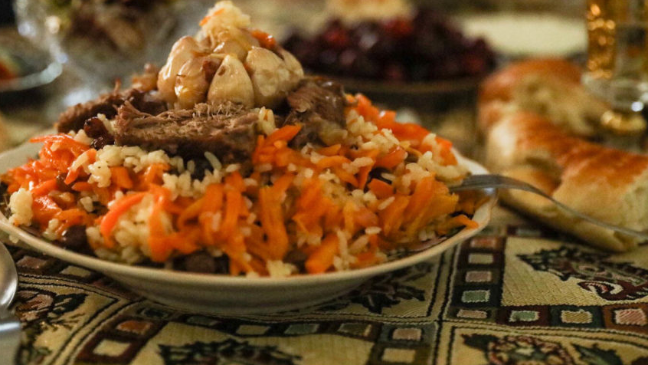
What's the z-distance of the white ceramic plate seen at 201,283 from the camera? A rough figure will do. Around 59 centimeters
Which one is deeper in the image, the chunk of meat seen at 190,130 or the glass pedestal bowl? The glass pedestal bowl
Looking at this photo, what's the depth of the gold-rimmed glass seen at 636,19? A rough figure will do. Around 80 centimeters
ok so the flatbread loaf seen at 581,179 and pixel 409,55, which one is further away from the camera in this shot Pixel 409,55
between pixel 572,93 and pixel 355,175 which is further from camera Pixel 572,93
